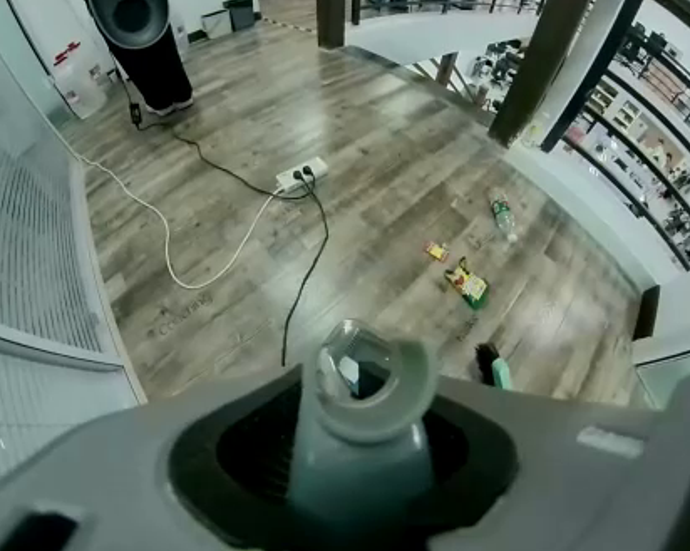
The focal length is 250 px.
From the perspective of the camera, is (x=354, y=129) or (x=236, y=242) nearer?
(x=236, y=242)

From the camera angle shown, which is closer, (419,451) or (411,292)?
(419,451)

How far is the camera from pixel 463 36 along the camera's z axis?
2306 millimetres

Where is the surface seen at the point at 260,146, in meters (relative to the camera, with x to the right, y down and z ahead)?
(-0.396, -0.604, 1.052)

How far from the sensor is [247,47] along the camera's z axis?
1533 millimetres

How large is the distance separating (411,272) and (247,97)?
53.46 inches

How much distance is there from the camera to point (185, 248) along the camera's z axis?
33.40 inches

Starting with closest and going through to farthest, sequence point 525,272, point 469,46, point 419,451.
point 419,451 → point 525,272 → point 469,46

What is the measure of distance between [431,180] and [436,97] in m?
0.736

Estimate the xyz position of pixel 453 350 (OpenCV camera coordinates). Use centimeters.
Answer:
(34.0, 24.2, 76.9)

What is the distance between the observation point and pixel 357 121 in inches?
45.16

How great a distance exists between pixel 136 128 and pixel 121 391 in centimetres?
150.8

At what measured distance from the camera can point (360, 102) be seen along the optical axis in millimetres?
1214

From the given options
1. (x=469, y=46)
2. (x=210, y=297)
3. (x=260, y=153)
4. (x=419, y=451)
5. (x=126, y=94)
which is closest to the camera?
(x=419, y=451)

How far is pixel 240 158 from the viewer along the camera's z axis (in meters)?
1.022

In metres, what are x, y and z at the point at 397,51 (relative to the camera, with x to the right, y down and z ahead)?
(0.561, -2.185, 1.909)

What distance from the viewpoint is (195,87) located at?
127.5 cm

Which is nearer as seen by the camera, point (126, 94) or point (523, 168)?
point (523, 168)

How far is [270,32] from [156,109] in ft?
4.890

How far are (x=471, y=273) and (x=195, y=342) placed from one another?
952 mm

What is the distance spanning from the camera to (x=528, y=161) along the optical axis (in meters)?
1.019

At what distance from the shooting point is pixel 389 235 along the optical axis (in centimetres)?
90.9

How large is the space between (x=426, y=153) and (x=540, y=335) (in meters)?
0.901
